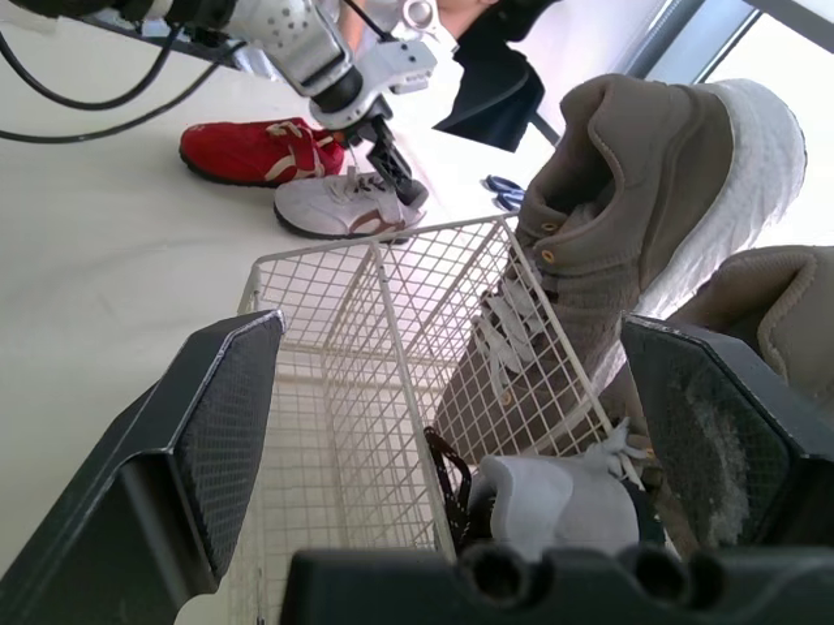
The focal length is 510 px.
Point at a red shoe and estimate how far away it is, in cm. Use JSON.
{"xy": [258, 152], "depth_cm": 49.5}
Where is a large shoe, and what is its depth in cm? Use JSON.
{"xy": [665, 179], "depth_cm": 23.3}
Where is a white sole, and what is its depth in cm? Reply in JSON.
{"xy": [765, 176], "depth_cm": 23.3}
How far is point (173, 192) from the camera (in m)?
0.456
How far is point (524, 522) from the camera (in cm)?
16.8
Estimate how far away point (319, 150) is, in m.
0.522
